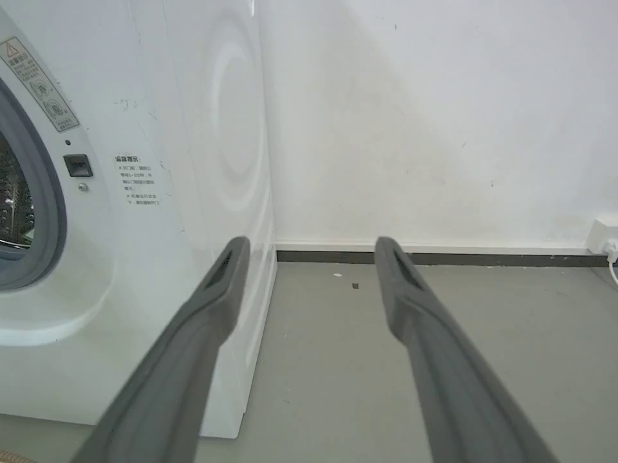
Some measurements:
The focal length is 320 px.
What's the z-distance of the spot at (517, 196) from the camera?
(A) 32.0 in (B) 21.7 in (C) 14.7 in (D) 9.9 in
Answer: A
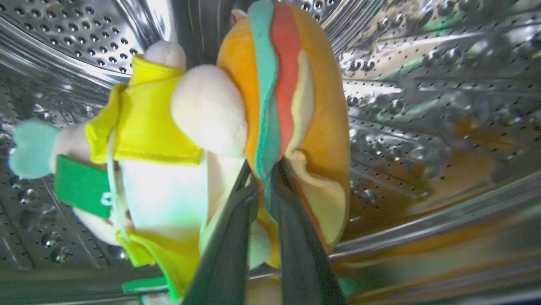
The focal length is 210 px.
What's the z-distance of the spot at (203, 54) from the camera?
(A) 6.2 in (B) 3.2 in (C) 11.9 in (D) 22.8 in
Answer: C
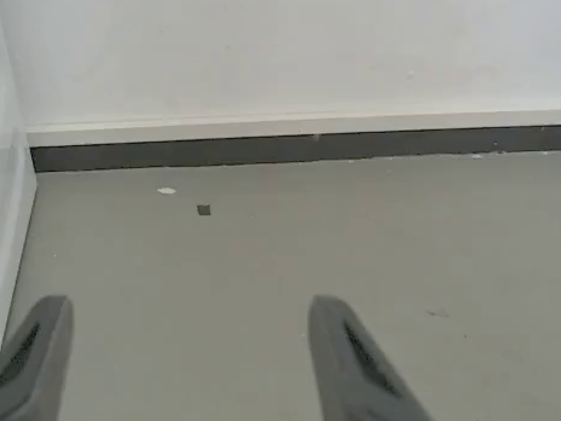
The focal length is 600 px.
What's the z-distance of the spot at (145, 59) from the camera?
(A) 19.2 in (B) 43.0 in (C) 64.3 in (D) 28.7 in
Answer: D
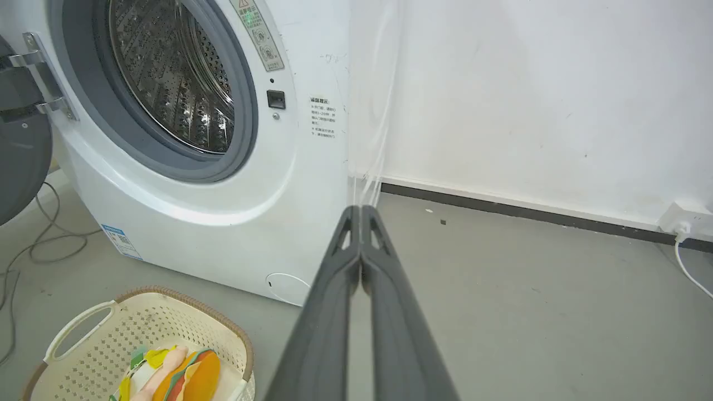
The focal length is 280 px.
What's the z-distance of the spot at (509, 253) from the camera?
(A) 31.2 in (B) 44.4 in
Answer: A
